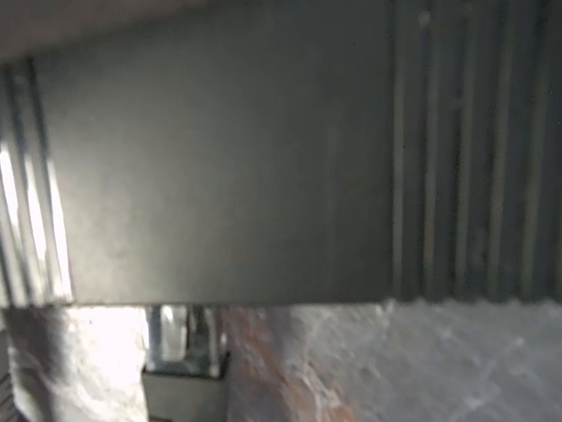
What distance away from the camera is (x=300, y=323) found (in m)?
0.084

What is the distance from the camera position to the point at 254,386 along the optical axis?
87mm

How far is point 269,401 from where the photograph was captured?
8.8 cm

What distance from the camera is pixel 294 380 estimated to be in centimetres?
8.7

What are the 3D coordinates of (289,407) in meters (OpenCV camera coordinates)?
(0.001, 0.035, 0.088)

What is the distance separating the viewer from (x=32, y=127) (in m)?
0.048

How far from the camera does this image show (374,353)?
0.280 feet

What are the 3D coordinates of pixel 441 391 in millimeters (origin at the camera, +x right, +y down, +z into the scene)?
(26, 29, 86)

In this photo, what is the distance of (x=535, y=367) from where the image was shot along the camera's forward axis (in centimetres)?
8.5

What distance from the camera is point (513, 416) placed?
87mm

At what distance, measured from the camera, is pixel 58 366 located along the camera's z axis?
8.8 centimetres

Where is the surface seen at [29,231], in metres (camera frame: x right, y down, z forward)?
(-0.029, 0.002, 0.049)
